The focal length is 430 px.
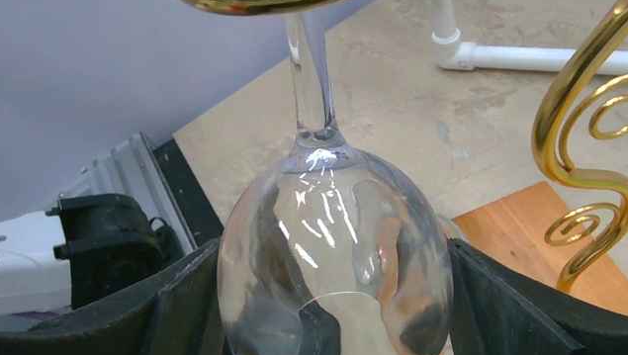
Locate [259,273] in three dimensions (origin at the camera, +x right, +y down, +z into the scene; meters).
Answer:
(-0.013, 0.022, 0.103)

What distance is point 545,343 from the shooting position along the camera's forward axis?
71mm

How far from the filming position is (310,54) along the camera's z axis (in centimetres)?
9.6

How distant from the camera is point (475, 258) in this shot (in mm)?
115

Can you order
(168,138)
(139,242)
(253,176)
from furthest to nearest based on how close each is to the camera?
(168,138), (253,176), (139,242)

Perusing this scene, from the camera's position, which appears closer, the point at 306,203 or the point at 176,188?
the point at 306,203

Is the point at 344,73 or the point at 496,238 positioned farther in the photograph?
the point at 344,73

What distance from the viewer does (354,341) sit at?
0.323 feet

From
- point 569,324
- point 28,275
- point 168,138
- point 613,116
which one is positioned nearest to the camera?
point 569,324

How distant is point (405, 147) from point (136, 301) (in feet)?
1.35

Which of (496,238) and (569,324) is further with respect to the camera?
(496,238)

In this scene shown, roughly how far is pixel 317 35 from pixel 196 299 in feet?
0.23

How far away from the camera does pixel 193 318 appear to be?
10.6cm

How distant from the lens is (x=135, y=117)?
0.63m

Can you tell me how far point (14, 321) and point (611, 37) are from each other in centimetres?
40.2

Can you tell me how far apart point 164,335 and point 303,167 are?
0.05 meters

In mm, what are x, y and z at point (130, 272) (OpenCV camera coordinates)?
(-143, 74, 348)

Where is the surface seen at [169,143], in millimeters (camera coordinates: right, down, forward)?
(-206, -49, 629)

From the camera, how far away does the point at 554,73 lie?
462 mm

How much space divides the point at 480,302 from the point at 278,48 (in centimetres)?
61.3

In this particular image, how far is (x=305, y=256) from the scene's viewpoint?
9.9 centimetres

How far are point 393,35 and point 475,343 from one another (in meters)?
0.55

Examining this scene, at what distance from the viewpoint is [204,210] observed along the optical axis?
1.724 feet
